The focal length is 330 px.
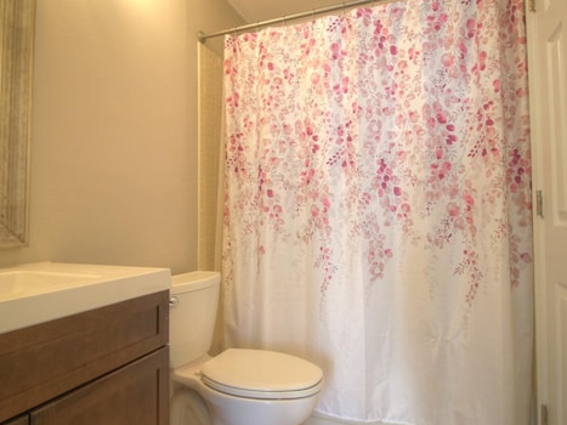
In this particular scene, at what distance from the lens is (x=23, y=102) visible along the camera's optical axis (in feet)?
3.06

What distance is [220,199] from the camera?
1752 millimetres

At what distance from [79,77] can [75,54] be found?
8 centimetres

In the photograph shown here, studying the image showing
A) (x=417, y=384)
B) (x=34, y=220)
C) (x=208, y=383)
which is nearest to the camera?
(x=34, y=220)

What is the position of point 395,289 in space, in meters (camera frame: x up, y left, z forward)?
(-0.33, -0.47, 1.42)

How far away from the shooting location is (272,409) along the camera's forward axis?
3.63ft

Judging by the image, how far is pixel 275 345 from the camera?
1.58 meters

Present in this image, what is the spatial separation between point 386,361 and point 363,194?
0.72 meters

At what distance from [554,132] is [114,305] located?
1273 millimetres

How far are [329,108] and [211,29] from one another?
0.91 meters

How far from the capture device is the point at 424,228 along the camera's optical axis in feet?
4.54

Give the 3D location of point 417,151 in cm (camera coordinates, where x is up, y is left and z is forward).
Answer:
(26, -55, 140)

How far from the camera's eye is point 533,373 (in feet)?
4.25

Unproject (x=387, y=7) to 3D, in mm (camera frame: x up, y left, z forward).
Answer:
(885, -448, 1438)

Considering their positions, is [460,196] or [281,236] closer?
[460,196]

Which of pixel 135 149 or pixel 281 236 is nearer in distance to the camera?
pixel 135 149

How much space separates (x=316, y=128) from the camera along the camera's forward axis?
60.1 inches

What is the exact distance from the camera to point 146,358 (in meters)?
0.80

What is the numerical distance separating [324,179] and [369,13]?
2.46 feet

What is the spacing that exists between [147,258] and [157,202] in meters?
0.25

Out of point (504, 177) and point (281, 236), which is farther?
point (281, 236)

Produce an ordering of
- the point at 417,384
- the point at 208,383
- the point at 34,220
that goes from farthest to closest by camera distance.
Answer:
the point at 417,384 > the point at 208,383 > the point at 34,220

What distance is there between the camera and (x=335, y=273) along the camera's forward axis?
4.88 feet
